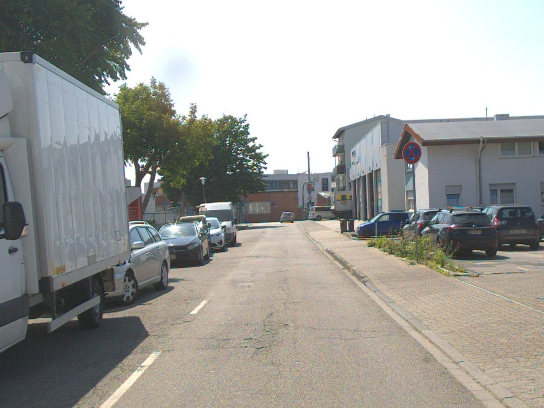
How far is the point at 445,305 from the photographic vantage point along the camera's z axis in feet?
36.7

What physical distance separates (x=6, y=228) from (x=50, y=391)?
1.80 meters

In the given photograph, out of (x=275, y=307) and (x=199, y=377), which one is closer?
(x=199, y=377)

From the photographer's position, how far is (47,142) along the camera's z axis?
7.86 m

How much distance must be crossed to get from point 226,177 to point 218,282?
62.9m

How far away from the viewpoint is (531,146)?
1658 inches

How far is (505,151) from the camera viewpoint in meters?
42.2

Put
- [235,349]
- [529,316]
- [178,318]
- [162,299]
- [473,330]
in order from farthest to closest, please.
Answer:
1. [162,299]
2. [178,318]
3. [529,316]
4. [473,330]
5. [235,349]

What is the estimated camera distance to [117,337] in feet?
31.2

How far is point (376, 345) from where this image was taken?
8.30 metres

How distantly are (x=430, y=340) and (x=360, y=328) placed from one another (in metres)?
1.22

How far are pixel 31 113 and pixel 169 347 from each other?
10.2 feet

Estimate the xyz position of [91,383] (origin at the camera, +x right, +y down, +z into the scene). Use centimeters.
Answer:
(-176, 168, 690)

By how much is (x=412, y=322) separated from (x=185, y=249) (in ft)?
47.6

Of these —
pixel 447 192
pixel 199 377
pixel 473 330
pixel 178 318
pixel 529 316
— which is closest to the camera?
pixel 199 377

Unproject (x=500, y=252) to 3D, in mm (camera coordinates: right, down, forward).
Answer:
(7329, 1492, 22076)

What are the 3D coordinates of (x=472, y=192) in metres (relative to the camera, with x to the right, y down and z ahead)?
(12.20, -0.69, 42.08)

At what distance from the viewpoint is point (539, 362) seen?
7004 mm

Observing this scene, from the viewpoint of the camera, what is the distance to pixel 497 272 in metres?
15.9

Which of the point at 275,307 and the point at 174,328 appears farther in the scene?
the point at 275,307

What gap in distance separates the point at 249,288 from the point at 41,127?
305 inches

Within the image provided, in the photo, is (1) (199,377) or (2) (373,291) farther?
(2) (373,291)

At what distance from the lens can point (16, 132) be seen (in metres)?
7.65
